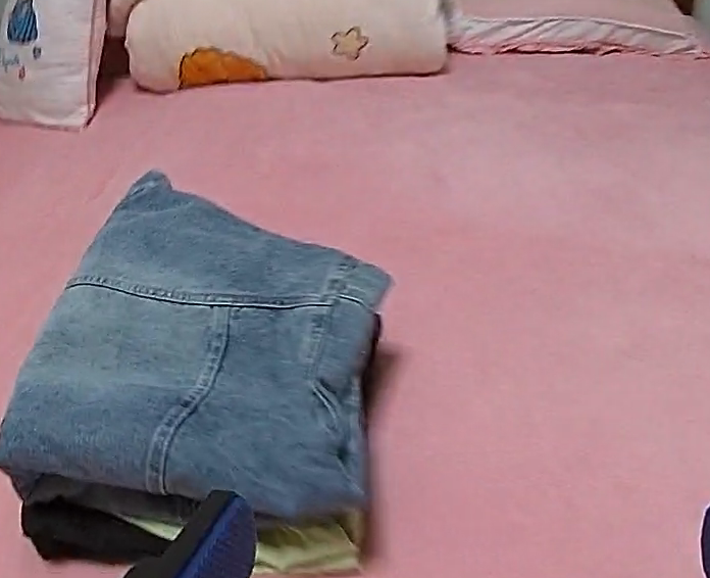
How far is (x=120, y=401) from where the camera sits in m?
0.408

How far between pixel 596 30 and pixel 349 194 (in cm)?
83.2

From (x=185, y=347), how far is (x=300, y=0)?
0.832 meters

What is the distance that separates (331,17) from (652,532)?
1005mm

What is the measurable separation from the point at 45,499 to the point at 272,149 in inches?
25.56

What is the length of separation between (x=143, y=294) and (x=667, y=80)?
44.01 inches

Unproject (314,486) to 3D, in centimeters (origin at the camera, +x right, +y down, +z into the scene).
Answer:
(-2.7, 11.9, 36.8)

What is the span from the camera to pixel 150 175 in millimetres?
643

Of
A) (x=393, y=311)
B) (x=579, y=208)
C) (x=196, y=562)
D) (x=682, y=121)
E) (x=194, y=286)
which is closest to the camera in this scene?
(x=196, y=562)

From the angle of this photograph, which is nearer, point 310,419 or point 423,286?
point 310,419

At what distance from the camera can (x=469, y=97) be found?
3.501 feet

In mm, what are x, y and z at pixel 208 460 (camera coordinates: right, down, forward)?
(-95, 105, 379)

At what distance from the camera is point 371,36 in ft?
3.607

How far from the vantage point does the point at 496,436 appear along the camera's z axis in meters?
0.482

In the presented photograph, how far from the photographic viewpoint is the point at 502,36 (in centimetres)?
127.4

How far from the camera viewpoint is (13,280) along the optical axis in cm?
72.2

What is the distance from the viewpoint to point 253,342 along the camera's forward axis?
18.37 inches

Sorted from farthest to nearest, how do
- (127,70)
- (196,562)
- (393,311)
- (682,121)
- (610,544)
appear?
(127,70) > (682,121) > (393,311) > (610,544) > (196,562)

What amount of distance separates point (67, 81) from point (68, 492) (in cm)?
94.8

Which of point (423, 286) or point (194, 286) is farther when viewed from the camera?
point (423, 286)

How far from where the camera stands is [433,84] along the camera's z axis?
112.6cm

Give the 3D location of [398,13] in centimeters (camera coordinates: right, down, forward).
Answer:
(6.3, -50.8, 107.9)

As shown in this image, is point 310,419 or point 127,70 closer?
point 310,419
